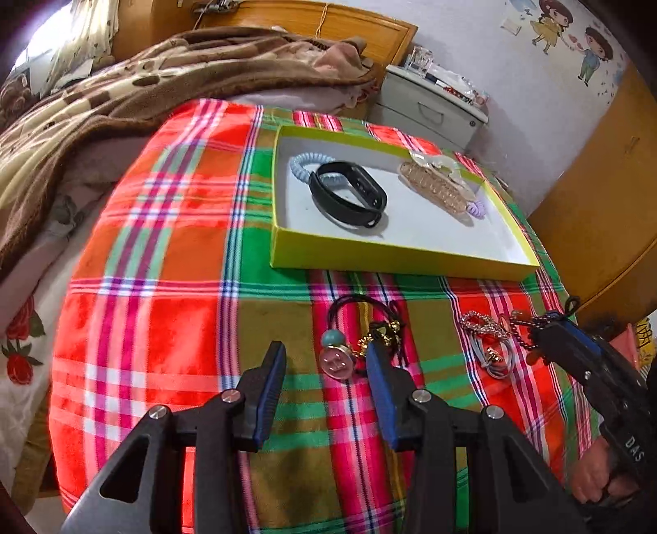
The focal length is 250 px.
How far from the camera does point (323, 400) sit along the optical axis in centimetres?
12.2

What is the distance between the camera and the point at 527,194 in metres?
1.035

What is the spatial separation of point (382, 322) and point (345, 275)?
4.1cm

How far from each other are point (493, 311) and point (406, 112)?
0.852 m

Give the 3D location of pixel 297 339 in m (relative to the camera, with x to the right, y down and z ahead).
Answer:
(-0.015, 0.031, 0.136)

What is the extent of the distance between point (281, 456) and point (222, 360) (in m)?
0.057

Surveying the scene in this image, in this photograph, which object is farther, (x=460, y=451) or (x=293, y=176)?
(x=293, y=176)

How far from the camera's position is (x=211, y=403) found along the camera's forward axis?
0.235 ft

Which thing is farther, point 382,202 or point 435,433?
point 382,202

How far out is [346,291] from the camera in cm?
16.1

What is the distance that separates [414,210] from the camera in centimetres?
23.1

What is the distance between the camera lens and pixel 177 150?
19.3cm

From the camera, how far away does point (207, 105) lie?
0.821ft

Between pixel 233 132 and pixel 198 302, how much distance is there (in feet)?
0.662

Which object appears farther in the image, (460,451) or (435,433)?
(460,451)

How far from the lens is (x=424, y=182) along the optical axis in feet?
0.784

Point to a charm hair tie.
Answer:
(339, 364)

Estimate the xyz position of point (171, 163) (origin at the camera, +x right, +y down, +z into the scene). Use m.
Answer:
(-0.141, -0.109, 0.183)
